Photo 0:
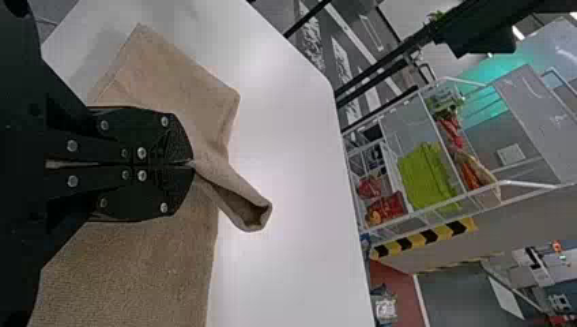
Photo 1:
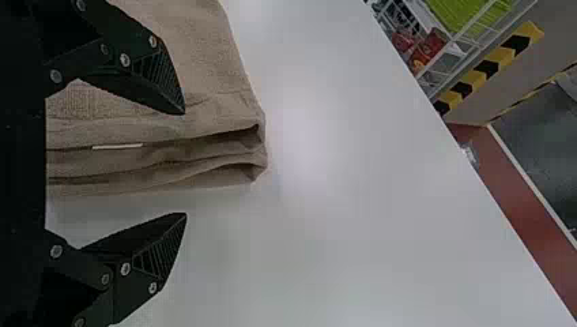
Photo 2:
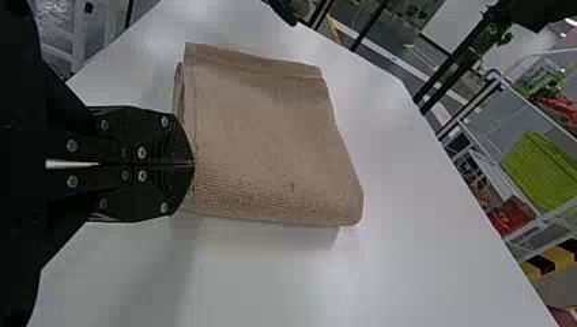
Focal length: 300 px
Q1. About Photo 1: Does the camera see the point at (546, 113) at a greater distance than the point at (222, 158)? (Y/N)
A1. Y.

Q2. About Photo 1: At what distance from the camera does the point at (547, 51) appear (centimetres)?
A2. Seen from the camera, the point at (547, 51) lies at a depth of 188.2 centimetres.

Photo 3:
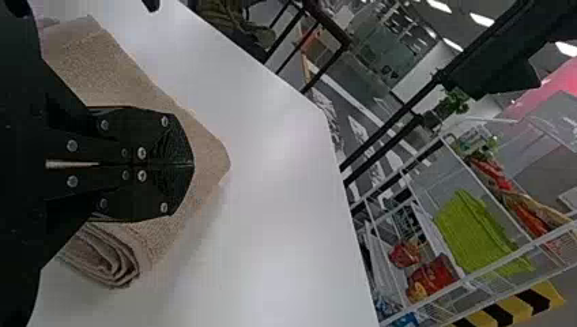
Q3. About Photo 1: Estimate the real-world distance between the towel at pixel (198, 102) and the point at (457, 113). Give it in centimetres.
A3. As the crow flies, the towel at pixel (198, 102) to the point at (457, 113) is 249.4 centimetres.

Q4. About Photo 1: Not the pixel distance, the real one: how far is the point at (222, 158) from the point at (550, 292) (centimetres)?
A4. Between the point at (222, 158) and the point at (550, 292), the distance is 41.9 centimetres.

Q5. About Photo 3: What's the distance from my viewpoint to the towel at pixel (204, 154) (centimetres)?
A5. The towel at pixel (204, 154) appears at a camera distance of 29.6 centimetres.

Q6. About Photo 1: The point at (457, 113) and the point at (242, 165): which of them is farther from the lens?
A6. Comparing the point at (457, 113) with the point at (242, 165), the object at greater depth is the point at (457, 113).

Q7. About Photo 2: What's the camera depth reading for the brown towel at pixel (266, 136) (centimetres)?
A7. The z-distance from the camera to the brown towel at pixel (266, 136) is 27.1 centimetres.

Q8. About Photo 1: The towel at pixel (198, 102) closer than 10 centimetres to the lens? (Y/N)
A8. N.

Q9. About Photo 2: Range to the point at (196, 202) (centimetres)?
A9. The point at (196, 202) lies at roughly 21.0 centimetres from the camera.

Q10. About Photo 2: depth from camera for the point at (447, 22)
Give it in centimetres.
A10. The point at (447, 22) appears at a camera distance of 871.1 centimetres.

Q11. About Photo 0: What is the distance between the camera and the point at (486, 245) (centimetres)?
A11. Relative to the camera, the point at (486, 245) sits at a depth of 224.2 centimetres.

